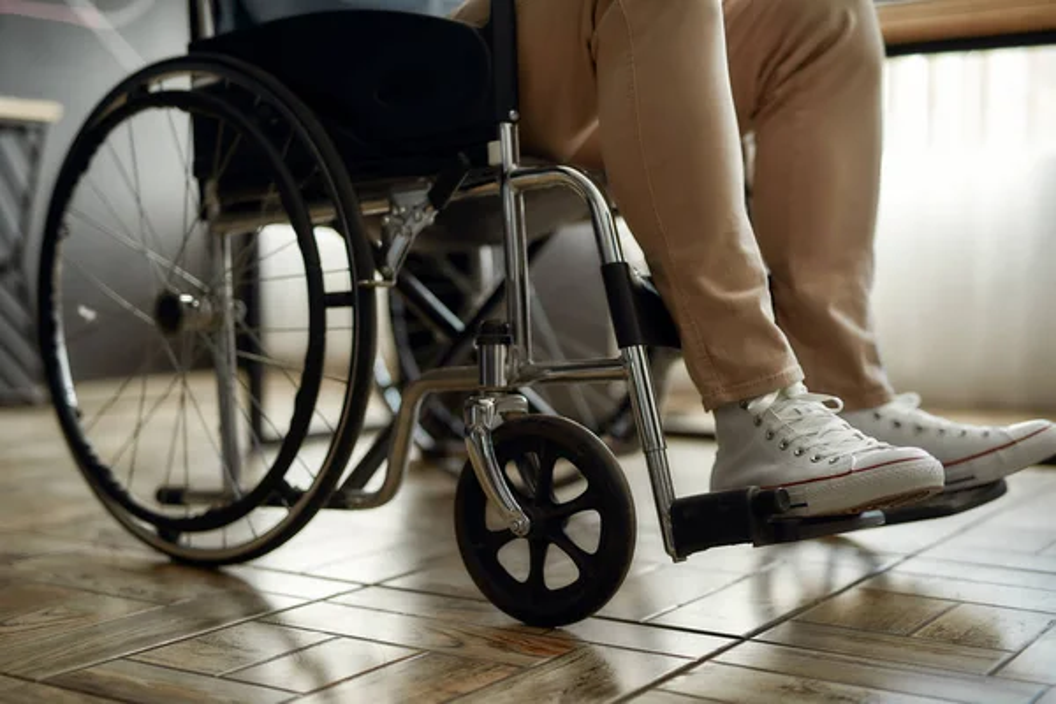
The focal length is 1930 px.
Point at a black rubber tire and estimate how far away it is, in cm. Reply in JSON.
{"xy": [361, 319], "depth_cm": 212.7}
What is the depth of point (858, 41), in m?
2.248
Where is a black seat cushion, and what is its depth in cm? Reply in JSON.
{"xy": [381, 81], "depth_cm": 217.7}
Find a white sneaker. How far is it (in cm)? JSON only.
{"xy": [815, 456], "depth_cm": 191.2}
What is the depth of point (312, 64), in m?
2.227
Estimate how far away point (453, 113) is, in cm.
211.3
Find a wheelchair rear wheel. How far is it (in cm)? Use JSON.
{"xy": [194, 301], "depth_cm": 236.7}
